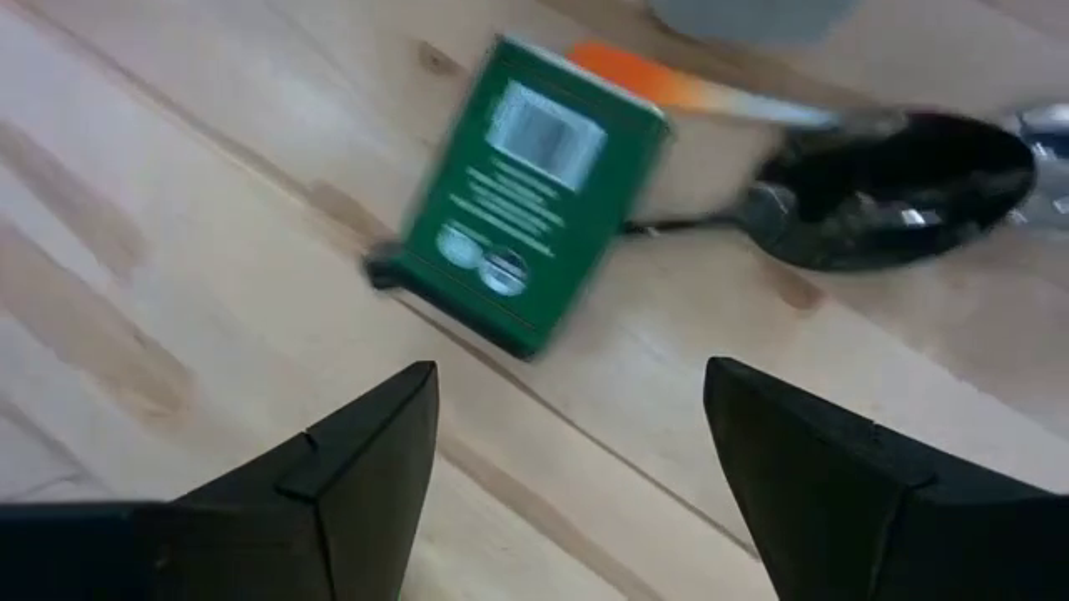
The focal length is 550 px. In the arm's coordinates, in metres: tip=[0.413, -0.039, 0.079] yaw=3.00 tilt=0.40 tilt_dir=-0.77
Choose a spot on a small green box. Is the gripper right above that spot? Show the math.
Small green box: at (547, 161)
Where the gripper would land: (642, 322)
Error right in the image ~ -0.024 m
Error up in the image ~ 0.051 m
Image right, in the arm's axes = (cos(yaw), sin(yaw)) = (cos(3.00), sin(3.00)) = (-0.990, 0.141)
Image up, in the arm's axes = (-sin(yaw), cos(yaw)) = (-0.141, -0.990)
Move = error right * image right + error up * image up = -0.024 * (-0.990, 0.141) + 0.051 * (-0.141, -0.990) = (0.017, -0.054) m
New position = tip + move = (0.413, -0.039) + (0.017, -0.054) = (0.430, -0.093) m
Length of the move = sqrt(0.017**2 + (-0.054)**2) = 0.057 m
Lined up (within 0.02 m)? 0.057 >= 0.02, so no
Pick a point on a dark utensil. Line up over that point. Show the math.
Dark utensil: at (881, 189)
Where the gripper would land: (642, 322)
Error right in the image ~ 0.064 m
Error up in the image ~ 0.042 m
Image right, in the arm's axes = (cos(yaw), sin(yaw)) = (cos(3.00), sin(3.00)) = (-0.990, 0.141)
Image up, in the arm's axes = (-sin(yaw), cos(yaw)) = (-0.141, -0.990)
Move = error right * image right + error up * image up = 0.064 * (-0.990, 0.141) + 0.042 * (-0.141, -0.990) = (-0.069, -0.033) m
New position = tip + move = (0.413, -0.039) + (-0.069, -0.033) = (0.344, -0.072) m
Length of the move = sqrt((-0.069)**2 + (-0.033)**2) = 0.076 m
Lined up already (within 0.02 m)? 0.076 >= 0.02, so no
